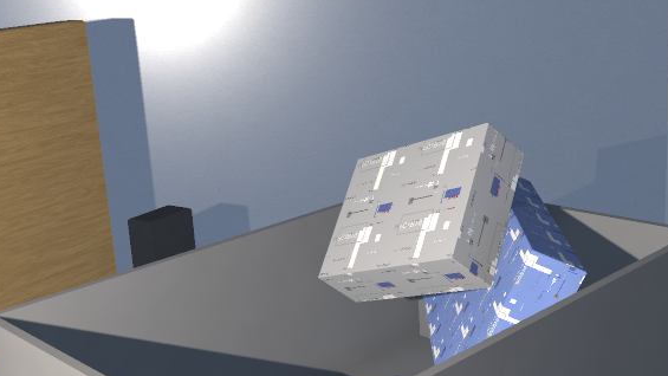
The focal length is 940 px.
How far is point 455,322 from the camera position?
101.0 centimetres

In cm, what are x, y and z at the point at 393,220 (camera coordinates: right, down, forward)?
(6.3, 3.5, 101.0)

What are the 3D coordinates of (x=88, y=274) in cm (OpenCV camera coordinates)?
(-61.0, 21.6, 230.9)

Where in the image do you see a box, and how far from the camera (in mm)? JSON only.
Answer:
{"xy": [425, 218], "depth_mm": 971}

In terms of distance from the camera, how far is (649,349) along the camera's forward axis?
921 millimetres

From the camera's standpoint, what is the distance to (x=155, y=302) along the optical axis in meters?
0.982

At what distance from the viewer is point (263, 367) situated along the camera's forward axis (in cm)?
110.2

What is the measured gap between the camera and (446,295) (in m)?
1.092

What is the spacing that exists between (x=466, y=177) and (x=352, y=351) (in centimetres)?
35.2

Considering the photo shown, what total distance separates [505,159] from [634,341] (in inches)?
8.79

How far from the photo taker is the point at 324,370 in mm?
1175

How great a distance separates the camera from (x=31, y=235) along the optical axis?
215.9cm

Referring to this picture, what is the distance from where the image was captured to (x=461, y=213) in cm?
93.2
